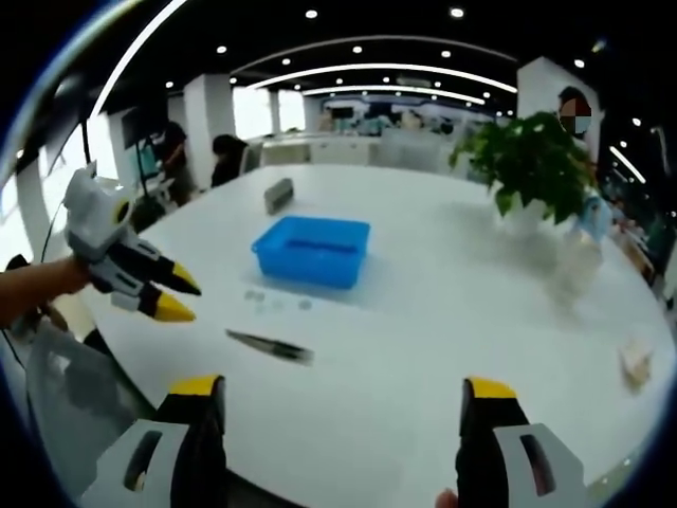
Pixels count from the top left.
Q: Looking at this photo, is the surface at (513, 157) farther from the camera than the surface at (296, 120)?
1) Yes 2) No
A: 2)
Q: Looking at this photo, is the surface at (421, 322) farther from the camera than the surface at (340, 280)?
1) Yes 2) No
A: 2)
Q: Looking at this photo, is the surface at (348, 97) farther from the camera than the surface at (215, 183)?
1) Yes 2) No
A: 1)
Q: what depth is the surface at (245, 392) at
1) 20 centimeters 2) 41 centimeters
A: 1)
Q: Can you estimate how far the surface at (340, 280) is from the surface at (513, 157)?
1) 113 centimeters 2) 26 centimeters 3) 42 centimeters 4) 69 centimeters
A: 3)
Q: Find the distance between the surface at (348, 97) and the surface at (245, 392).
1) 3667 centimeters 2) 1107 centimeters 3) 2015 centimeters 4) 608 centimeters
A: 4)
